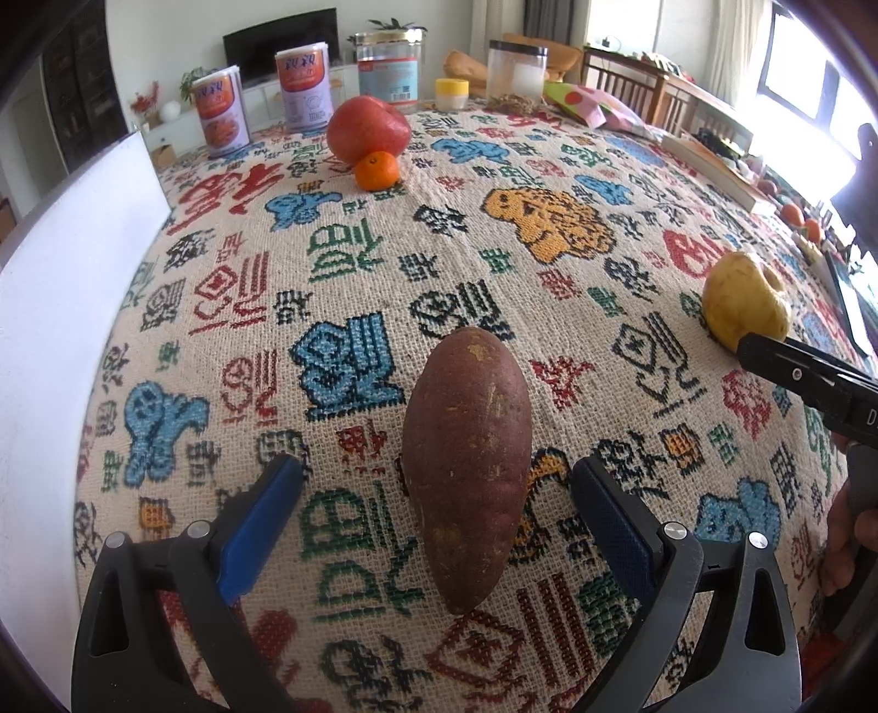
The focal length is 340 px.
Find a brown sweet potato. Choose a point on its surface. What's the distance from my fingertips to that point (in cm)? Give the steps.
Where the fingertips would meet: at (434, 451), depth ≈ 13.1 cm
Brown sweet potato: at (467, 472), depth ≈ 8.2 cm
Forward = object depth − fingertip depth = 8.2 − 13.1 = -4.9 cm
Right of the fingertips ≈ 0.8 cm
Down from the fingertips ≈ -0.7 cm
Distance = √(forward² + right² + down²) = √((-4.9)² + 0.8² + (-0.7)²) = 5.0 cm
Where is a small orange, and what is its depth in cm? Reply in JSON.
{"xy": [375, 170], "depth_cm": 21.2}
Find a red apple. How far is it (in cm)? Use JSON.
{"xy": [367, 129], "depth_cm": 20.4}
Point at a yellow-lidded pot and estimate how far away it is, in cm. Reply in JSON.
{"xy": [450, 94], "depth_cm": 35.1}
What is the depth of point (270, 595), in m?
0.087
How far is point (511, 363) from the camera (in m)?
0.102
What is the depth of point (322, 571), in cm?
9.4
